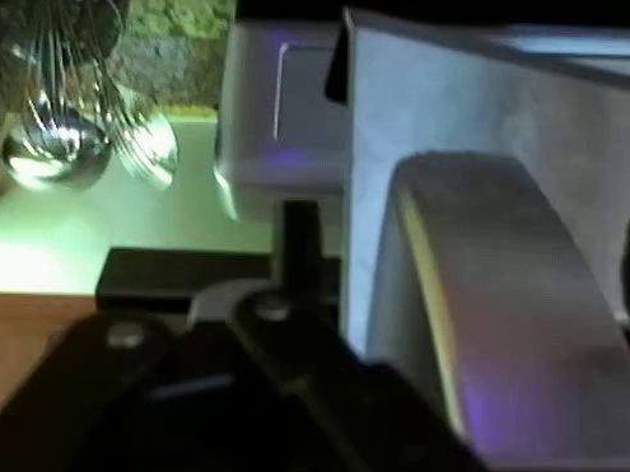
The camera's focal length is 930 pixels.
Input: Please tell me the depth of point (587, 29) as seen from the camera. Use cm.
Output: About 82.1 cm.
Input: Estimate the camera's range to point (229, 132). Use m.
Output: That's 0.780 m.
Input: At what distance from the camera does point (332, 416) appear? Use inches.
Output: About 3.8 in from the camera.
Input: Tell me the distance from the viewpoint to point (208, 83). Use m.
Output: Somewhere near 0.998 m.
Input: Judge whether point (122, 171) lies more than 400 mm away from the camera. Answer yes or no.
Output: yes
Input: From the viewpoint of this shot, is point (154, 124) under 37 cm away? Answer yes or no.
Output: no
